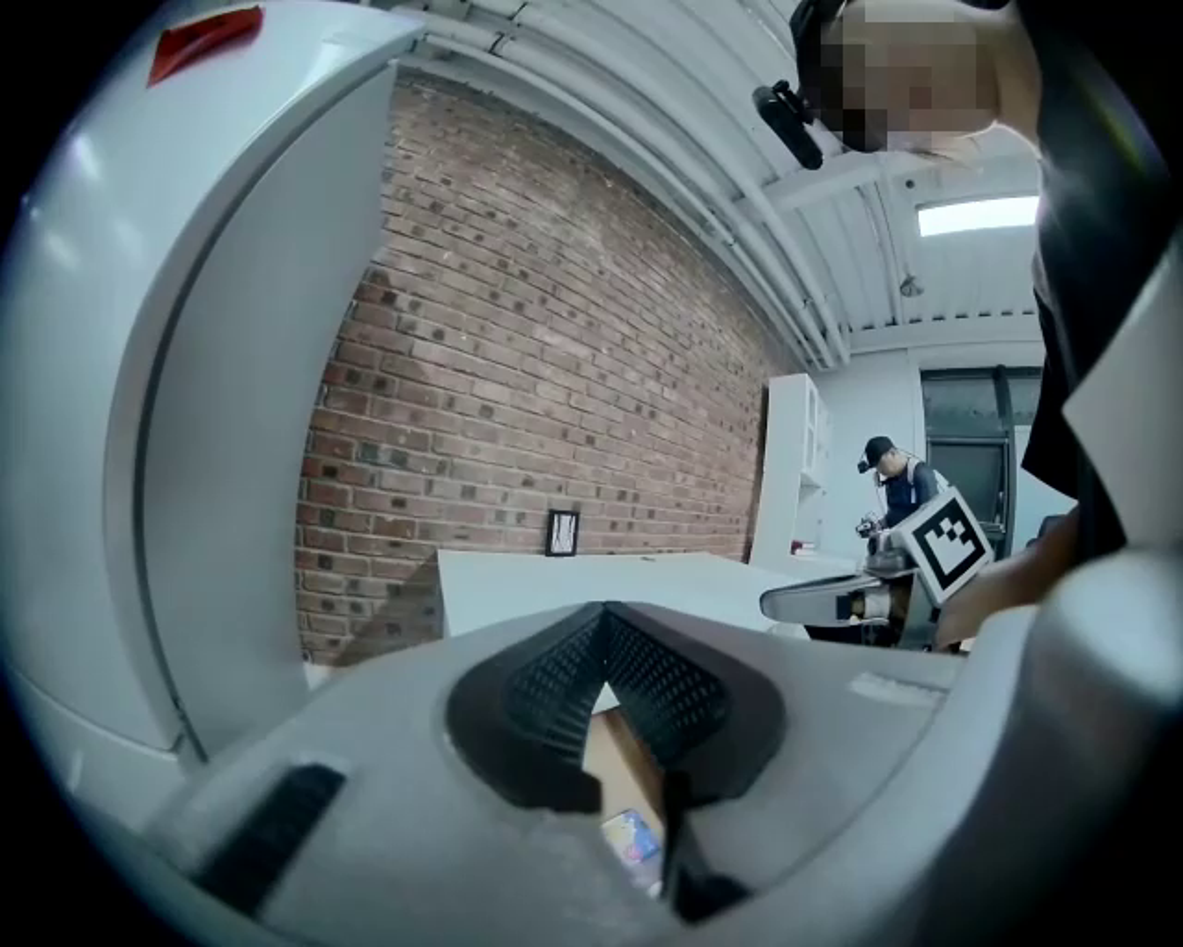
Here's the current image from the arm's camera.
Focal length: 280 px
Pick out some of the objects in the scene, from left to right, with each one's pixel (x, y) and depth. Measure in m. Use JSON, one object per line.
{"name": "black picture frame", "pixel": [557, 520], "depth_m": 0.888}
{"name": "white shelf cabinet", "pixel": [799, 433], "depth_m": 1.519}

